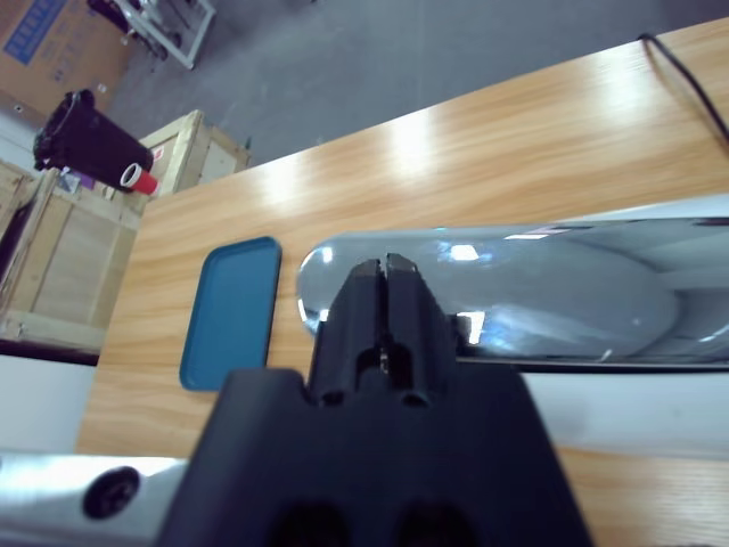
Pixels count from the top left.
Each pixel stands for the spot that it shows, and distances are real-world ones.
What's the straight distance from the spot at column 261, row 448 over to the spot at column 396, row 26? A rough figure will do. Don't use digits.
Two thousand two hundred fifty-two millimetres

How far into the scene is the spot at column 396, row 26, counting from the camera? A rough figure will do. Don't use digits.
One thousand seven hundred ninety millimetres

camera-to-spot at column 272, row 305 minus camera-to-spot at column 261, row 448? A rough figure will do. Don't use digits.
Four hundred forty-four millimetres

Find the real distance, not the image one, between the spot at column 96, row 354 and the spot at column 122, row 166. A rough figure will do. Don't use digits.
Six hundred sixty-eight millimetres

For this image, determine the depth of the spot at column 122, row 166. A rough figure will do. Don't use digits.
One thousand one hundred twenty-eight millimetres

